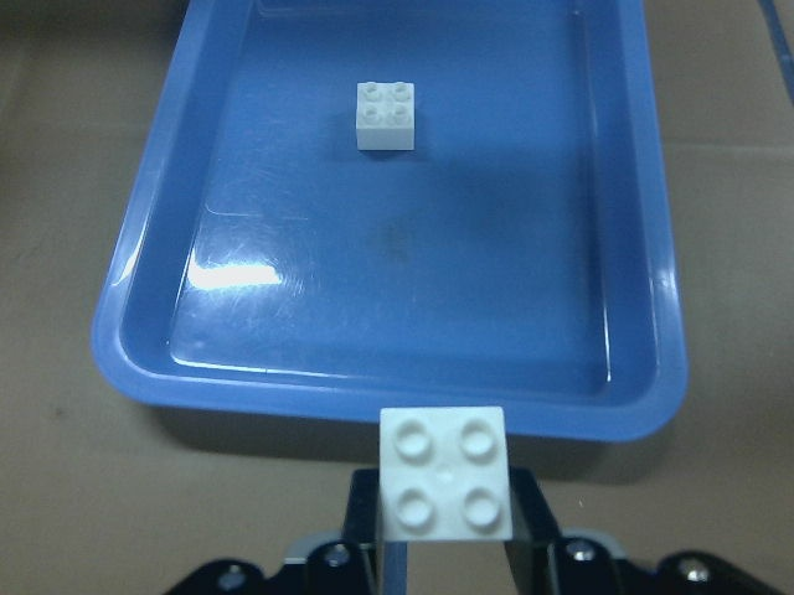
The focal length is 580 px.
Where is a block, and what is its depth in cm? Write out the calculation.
Location: (444, 482)
Edge pixels: (444, 408), (446, 540)
Size in the image = sqrt((446 - 444)^2 + (540 - 408)^2) = 132 px
Physical size: about 3.1 cm
Distance from the camera = focal length * physical size / size in the image = 580 * 3.1 / 132 = 13.6 cm
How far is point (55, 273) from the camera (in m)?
0.300
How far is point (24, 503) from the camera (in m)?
0.256
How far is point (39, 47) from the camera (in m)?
0.361
